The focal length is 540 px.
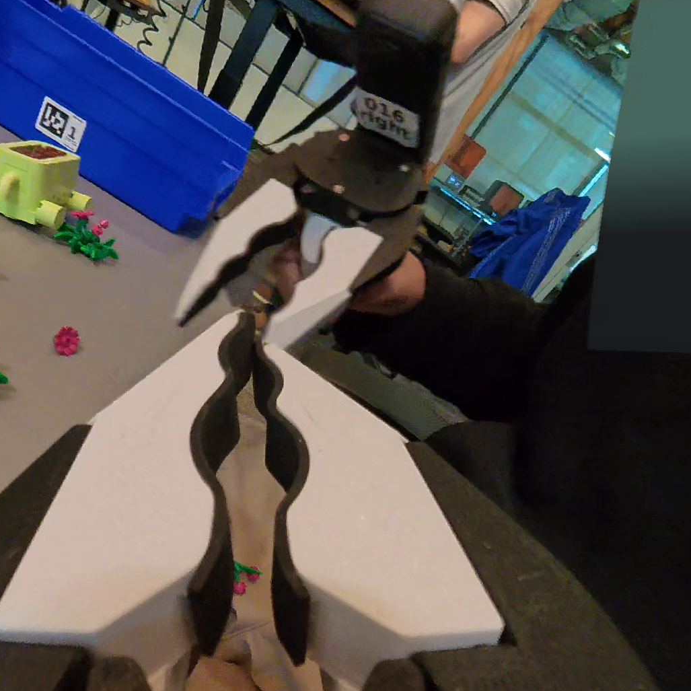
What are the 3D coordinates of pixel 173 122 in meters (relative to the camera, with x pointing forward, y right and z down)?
(0.464, -0.152, -0.191)

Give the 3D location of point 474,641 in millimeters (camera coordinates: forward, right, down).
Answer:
(65, 15, 35)

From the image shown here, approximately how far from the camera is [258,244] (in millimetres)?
291

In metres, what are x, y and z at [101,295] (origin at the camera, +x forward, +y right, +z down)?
(0.334, -0.160, -0.033)

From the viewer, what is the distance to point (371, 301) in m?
0.358

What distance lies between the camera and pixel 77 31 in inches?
23.75

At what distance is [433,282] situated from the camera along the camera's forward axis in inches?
15.74

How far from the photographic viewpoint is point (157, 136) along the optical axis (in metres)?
0.469

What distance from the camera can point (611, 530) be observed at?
26.5cm

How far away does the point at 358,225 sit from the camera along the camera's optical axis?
302 mm

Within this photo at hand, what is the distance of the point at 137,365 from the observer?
0.975 ft

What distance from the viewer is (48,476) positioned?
78mm
